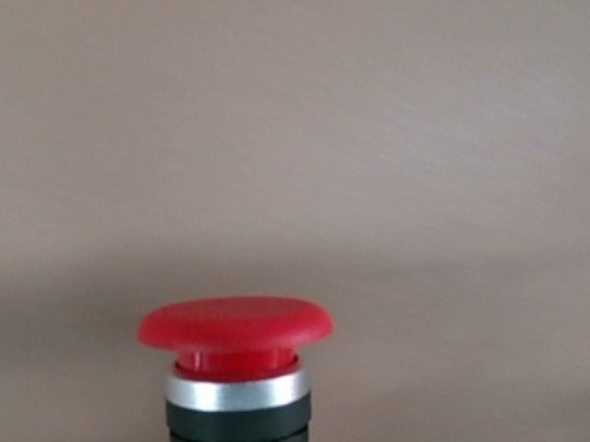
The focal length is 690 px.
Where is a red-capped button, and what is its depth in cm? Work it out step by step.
Location: (238, 339)
Opposite edges: (140, 340), (315, 340)
Span in pixels = 315 - 140 = 175 px
Physical span ≈ 3.5 cm
Depth = focal length · physical span / span in pixels = 690 · 3.5 / 175 = 13.8 cm
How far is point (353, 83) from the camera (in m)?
0.210
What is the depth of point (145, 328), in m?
0.138
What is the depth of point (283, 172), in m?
0.212
